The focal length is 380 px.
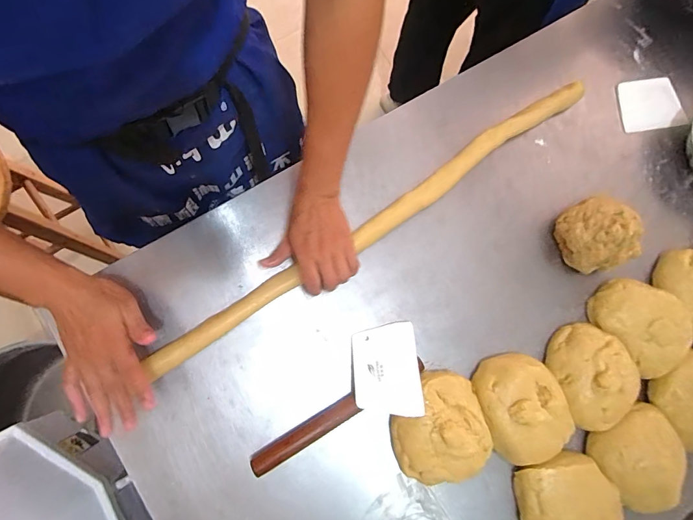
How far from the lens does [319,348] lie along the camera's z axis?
573 millimetres

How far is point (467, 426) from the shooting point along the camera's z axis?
0.540m

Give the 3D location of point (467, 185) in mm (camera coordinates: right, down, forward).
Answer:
(199, -123, 648)

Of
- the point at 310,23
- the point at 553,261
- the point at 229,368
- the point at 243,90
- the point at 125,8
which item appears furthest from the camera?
the point at 553,261

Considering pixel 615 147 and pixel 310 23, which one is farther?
pixel 615 147

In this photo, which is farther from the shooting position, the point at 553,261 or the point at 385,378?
the point at 553,261

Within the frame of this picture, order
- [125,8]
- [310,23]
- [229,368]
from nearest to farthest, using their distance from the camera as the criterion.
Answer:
1. [125,8]
2. [310,23]
3. [229,368]

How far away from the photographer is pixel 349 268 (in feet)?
1.746

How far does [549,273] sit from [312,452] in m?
0.472

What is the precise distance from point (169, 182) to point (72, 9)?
11.45 inches

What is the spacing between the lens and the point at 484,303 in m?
0.623

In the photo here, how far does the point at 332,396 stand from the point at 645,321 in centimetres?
47.9

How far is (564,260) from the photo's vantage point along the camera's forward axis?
665 mm

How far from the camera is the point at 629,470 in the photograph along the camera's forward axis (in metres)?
0.568

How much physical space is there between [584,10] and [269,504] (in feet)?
3.542

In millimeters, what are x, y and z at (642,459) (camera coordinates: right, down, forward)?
(416, 284, 567)

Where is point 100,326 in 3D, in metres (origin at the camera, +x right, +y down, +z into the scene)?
(-0.287, 0.077, 0.422)

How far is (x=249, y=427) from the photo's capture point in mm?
530

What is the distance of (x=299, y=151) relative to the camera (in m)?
0.690

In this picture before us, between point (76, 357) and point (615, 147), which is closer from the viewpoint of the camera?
point (76, 357)

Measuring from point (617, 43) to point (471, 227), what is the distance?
0.487 metres

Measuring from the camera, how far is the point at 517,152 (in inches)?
26.58

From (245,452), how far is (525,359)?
43.0cm
